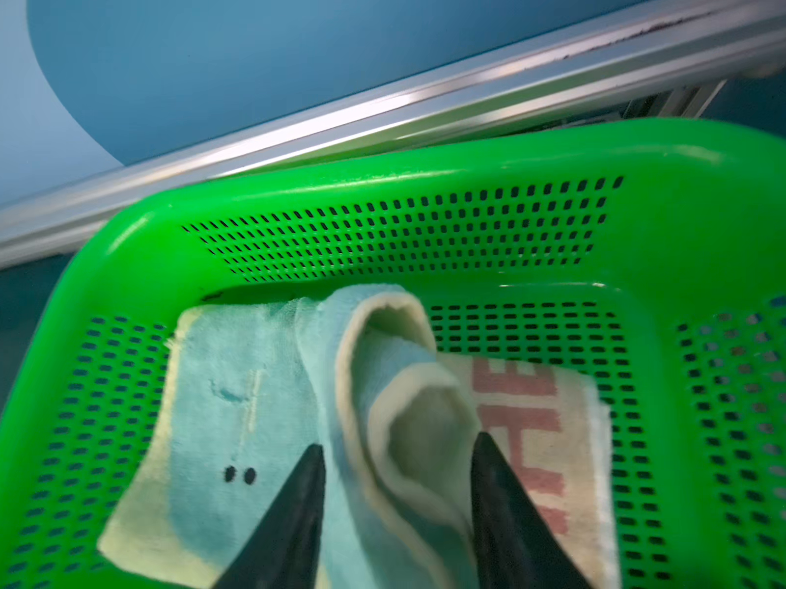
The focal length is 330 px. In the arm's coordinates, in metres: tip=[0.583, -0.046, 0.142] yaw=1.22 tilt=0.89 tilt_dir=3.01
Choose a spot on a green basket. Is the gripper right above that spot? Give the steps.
Green basket: at (641, 252)
Spot straight below the gripper: (421, 443)
Error right in the picture ≈ 0.116 m
Error up in the picture ≈ 0.081 m
Picture right, in the arm's axes = (cos(yaw), sin(yaw)) = (cos(1.22), sin(1.22)) = (0.344, 0.939)
Picture up, in the arm's axes = (-sin(yaw), cos(yaw)) = (-0.939, 0.344)
Move = error right × picture right + error up × picture up = 0.116 × (0.344, 0.939) + 0.081 × (-0.939, 0.344) = (-0.036, 0.137) m
Goal = tip + move = (0.583, -0.046) + (-0.036, 0.137) = (0.547, 0.091) m
Distance to move = √((-0.036)² + 0.137²) = 0.142 m
Lined up (within 0.02 m)? 0.142 ≥ 0.02, so no
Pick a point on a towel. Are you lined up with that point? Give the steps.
Towel: at (225, 457)
Spot straight below the gripper: (421, 443)
Error right in the picture ≈ -0.117 m
Error up in the picture ≈ -0.008 m
Picture right, in the arm's axes = (cos(yaw), sin(yaw)) = (cos(1.22), sin(1.22)) = (0.344, 0.939)
Picture up, in the arm's axes = (-sin(yaw), cos(yaw)) = (-0.939, 0.344)
Move = error right × picture right + error up × picture up = -0.117 × (0.344, 0.939) + (-0.008) × (-0.939, 0.344) = (-0.033, -0.113) m
Goal = tip + move = (0.583, -0.046) + (-0.033, -0.113) = (0.550, -0.159) m
Distance to move = √((-0.033)² + (-0.113)²) = 0.118 m
Lined up (within 0.02 m)? 0.118 ≥ 0.02, so no
